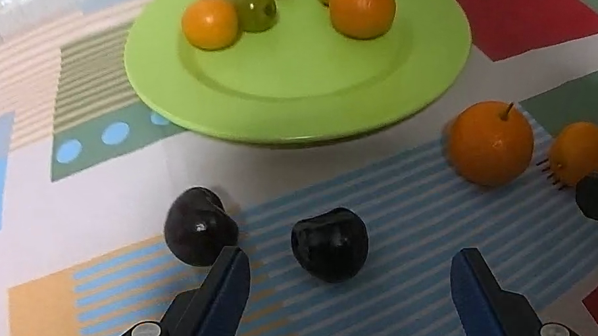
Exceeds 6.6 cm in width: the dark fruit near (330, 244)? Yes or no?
No
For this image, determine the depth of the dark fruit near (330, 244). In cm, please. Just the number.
13.9
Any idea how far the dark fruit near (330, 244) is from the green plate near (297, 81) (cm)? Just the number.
11.0
